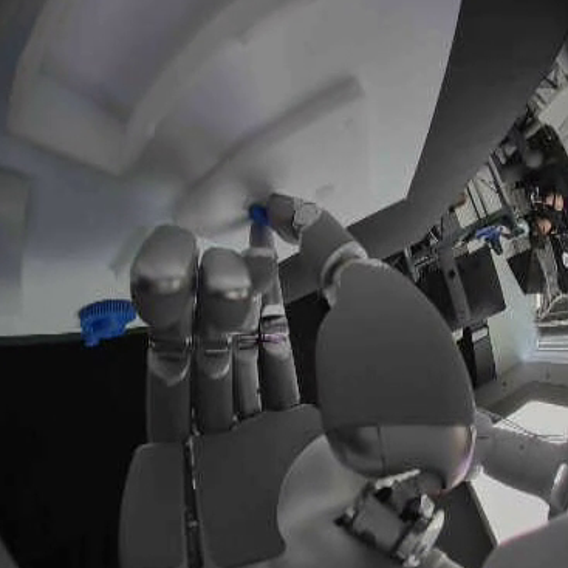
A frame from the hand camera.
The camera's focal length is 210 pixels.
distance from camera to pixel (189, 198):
10 cm.
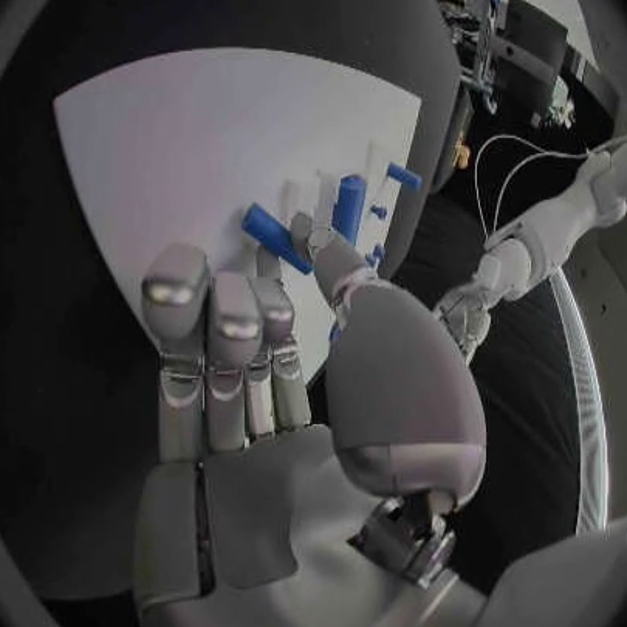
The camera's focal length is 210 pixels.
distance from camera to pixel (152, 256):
8 cm.
